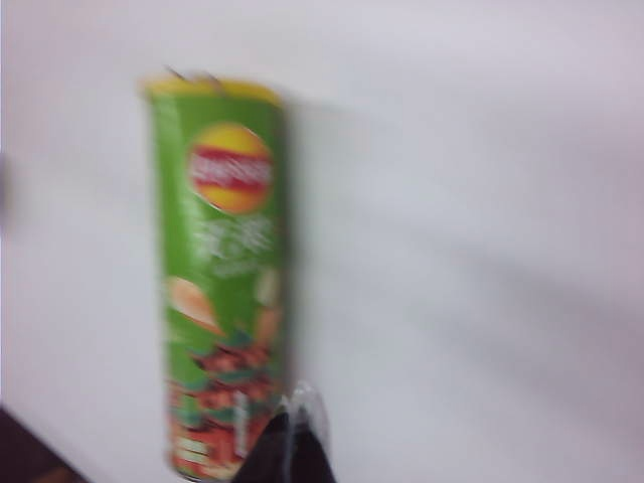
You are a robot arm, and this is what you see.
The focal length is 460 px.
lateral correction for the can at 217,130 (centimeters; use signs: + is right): -4.7
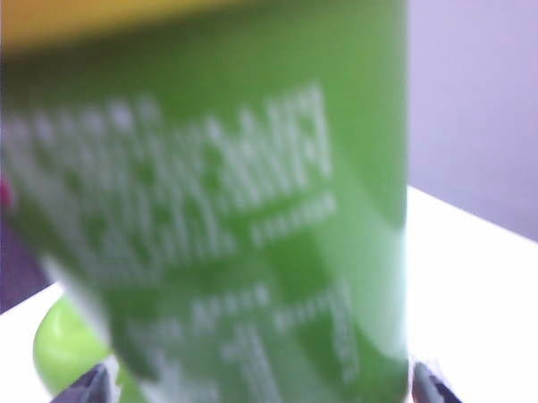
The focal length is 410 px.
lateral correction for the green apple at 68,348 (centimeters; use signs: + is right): -9.5
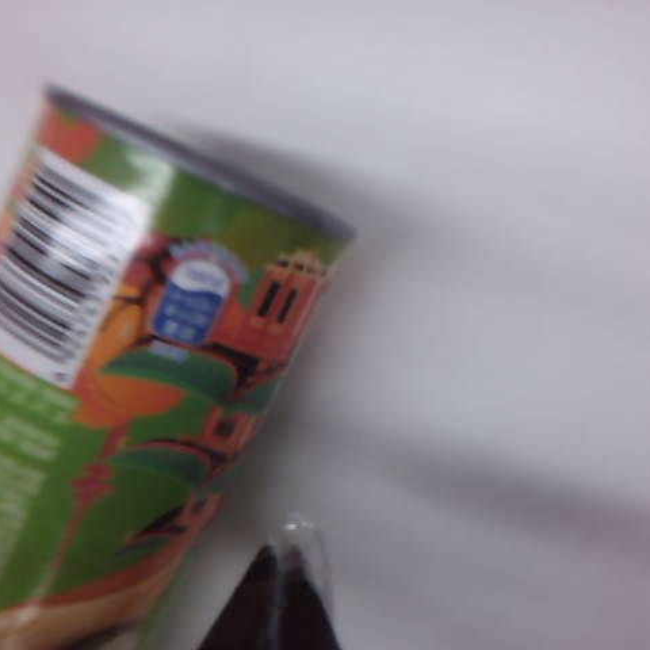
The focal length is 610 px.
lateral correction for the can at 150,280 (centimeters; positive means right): -2.1
